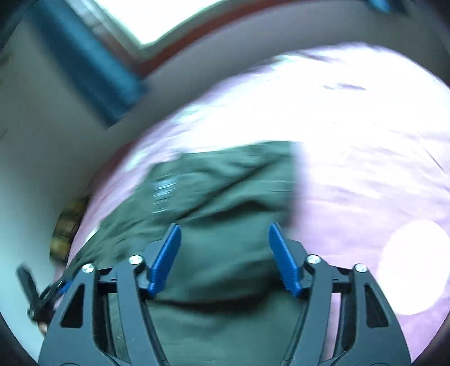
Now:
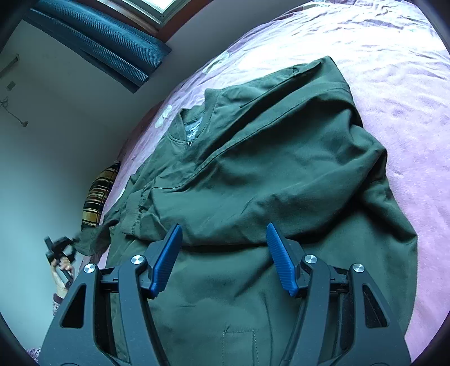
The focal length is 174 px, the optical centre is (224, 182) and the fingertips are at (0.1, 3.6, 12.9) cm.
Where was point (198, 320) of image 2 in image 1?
[186, 353]
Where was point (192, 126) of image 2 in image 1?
[161, 184]
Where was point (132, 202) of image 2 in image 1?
[107, 248]
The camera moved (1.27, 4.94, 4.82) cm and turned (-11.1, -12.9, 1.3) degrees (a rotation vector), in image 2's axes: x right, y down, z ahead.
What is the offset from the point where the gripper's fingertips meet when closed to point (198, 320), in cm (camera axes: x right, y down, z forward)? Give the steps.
In image 1: (186, 353)
Lens distortion: too large to triangulate
Depth: about 11.3 cm
Right of the camera: about -2.2 cm
Down from the camera: about 11.8 cm
Offset = (right, down, depth) - fingertips = (-2.2, 11.8, 11.3) - (0.1, 3.6, 12.9) = (-2.3, 8.2, -1.6) cm
Is that point where the fingertips would close? no
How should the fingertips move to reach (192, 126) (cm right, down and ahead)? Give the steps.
In image 1: (161, 184)
Lens distortion: too large to triangulate
Depth: about 34.0 cm
Right of the camera: about -6.7 cm
Down from the camera: about -11.5 cm
Offset = (right, down, depth) - fingertips = (-6.7, -11.5, 34.0) - (0.1, 3.6, 12.9) = (-6.8, -15.1, 21.1) cm
Is that point where the fingertips would close? no
